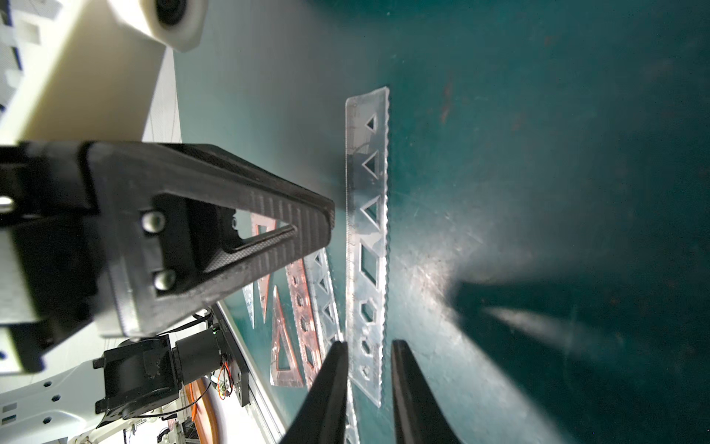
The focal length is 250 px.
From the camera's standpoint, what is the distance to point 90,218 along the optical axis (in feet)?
0.246

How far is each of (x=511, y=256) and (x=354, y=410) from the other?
0.138 m

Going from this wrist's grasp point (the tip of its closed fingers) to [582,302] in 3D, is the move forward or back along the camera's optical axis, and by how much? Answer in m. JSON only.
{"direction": "back", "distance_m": 0.022}

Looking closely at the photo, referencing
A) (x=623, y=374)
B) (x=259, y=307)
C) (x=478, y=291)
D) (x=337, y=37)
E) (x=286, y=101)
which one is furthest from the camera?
(x=259, y=307)

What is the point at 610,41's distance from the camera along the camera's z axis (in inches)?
2.55

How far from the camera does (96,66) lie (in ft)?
0.269

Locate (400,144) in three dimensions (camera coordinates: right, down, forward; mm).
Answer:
(19, -32, 115)

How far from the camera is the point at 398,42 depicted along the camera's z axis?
0.365 ft

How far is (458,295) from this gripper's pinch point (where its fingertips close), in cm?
4.5

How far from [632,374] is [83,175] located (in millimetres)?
163

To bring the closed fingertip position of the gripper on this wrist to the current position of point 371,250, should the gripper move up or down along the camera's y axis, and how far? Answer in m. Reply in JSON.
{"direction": "up", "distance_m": 0.034}

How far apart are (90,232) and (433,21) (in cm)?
13.8

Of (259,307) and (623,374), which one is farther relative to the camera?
(259,307)

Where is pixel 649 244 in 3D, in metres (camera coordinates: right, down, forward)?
(0.074, 0.006, 0.063)

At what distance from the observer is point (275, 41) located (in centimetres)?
18.9

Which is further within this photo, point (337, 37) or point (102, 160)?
point (337, 37)

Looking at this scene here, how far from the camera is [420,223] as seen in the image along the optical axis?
11.1cm

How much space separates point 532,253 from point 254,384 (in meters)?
0.362

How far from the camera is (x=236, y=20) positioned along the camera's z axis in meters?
0.239

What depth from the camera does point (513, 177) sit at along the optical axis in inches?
3.30

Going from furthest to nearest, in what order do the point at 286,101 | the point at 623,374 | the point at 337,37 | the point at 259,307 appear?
the point at 259,307
the point at 286,101
the point at 337,37
the point at 623,374

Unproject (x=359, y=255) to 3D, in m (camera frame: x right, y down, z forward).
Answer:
(0.000, 0.020, 0.143)

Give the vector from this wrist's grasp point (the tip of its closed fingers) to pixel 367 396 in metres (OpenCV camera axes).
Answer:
(0.004, 0.050, 0.054)

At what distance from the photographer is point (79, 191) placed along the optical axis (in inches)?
2.86

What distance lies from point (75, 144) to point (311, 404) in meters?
0.097

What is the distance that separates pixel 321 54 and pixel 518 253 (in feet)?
0.478

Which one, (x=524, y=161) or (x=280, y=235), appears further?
(x=280, y=235)
